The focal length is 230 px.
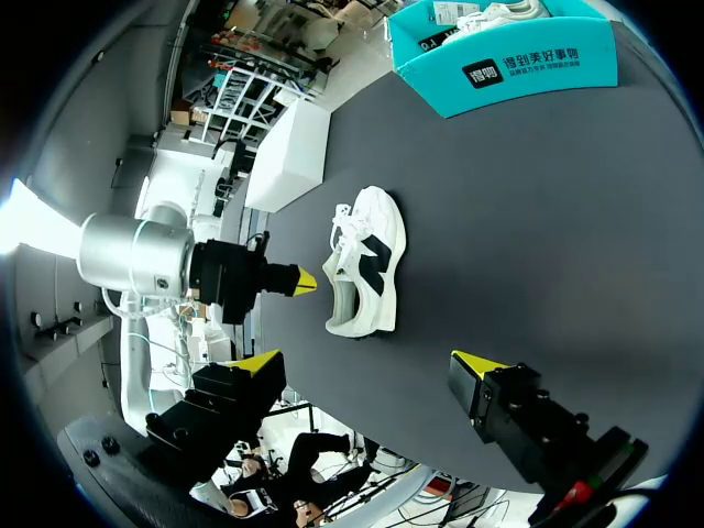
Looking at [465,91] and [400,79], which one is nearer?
[465,91]

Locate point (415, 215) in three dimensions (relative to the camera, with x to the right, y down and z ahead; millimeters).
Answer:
(89, -104, 414)

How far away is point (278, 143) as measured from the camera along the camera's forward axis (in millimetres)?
622

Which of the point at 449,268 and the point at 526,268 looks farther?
the point at 449,268

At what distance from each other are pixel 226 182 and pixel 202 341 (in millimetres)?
3009

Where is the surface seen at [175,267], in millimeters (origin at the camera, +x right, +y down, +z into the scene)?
(-222, -3, 199)

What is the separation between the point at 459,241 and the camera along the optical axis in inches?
13.71

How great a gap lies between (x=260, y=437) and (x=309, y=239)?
482.1 centimetres

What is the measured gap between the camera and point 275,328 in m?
0.835

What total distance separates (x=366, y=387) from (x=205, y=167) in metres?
5.131

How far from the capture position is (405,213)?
1.415ft

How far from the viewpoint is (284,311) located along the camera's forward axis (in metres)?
0.778

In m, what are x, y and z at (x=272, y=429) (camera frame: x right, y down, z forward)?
(-1.579, 2.634, 2.931)

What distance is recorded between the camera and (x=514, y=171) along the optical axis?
28.0 centimetres

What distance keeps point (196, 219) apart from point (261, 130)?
8.021ft

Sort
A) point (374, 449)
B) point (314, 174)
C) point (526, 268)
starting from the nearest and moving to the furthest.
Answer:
point (526, 268), point (314, 174), point (374, 449)

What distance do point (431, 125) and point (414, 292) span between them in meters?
0.338

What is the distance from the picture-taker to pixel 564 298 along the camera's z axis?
222mm

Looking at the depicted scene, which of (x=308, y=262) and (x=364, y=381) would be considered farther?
(x=308, y=262)

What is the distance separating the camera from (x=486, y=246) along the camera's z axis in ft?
1.031

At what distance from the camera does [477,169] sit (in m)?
0.325

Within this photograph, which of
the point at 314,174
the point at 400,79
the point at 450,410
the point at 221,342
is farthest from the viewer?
the point at 221,342

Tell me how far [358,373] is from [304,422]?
234.2 cm
